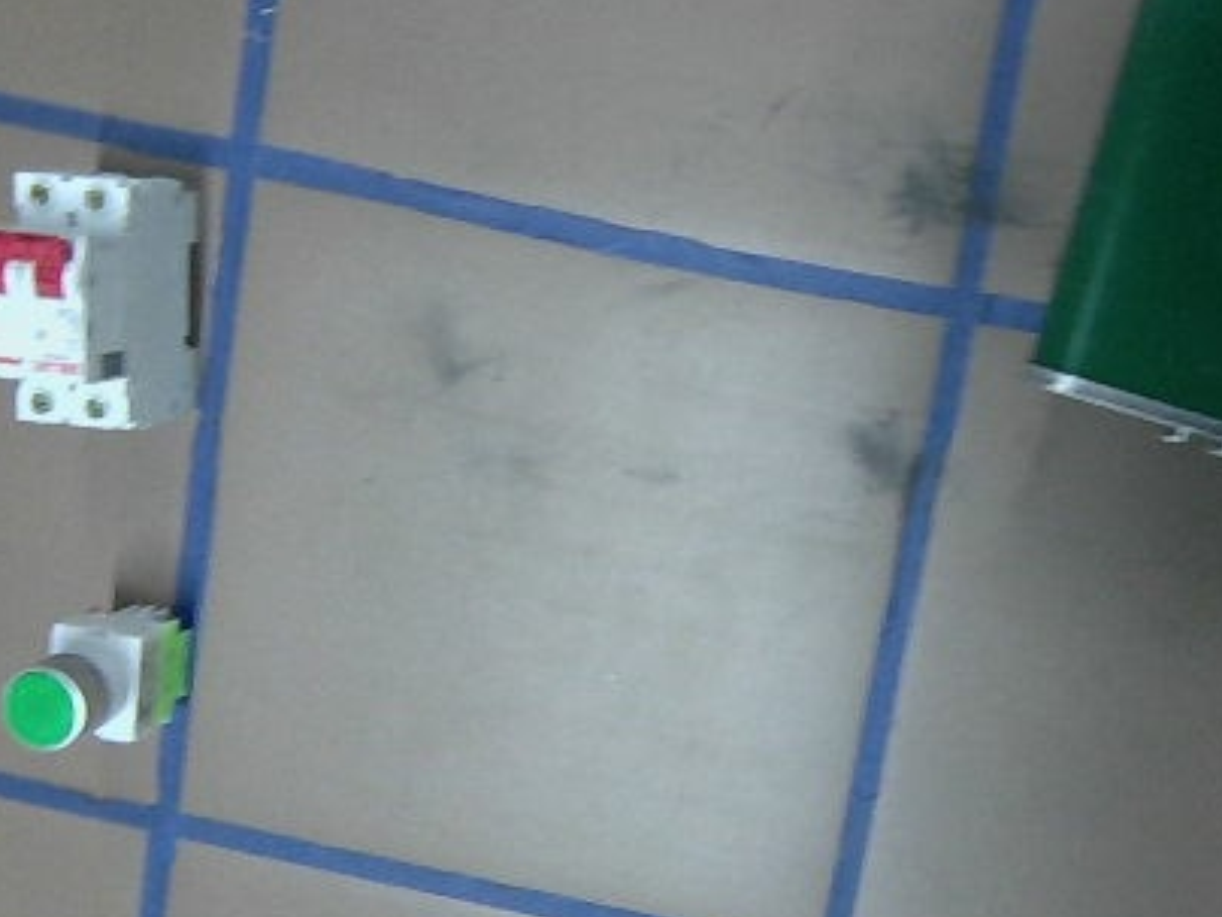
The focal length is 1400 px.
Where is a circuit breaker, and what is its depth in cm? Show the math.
Position in the image: (83, 295)
Edge pixels: (78, 174), (78, 425)
Span in pixels = 425 − 174 = 251 px
Actual span ≈ 7.8 cm
Depth = focal length × actual span ÷ span in pixels = 1400 × 7.8 ÷ 251 = 43.5 cm
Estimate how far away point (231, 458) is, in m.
0.48
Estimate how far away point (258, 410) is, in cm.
47.8
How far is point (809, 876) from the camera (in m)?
0.49
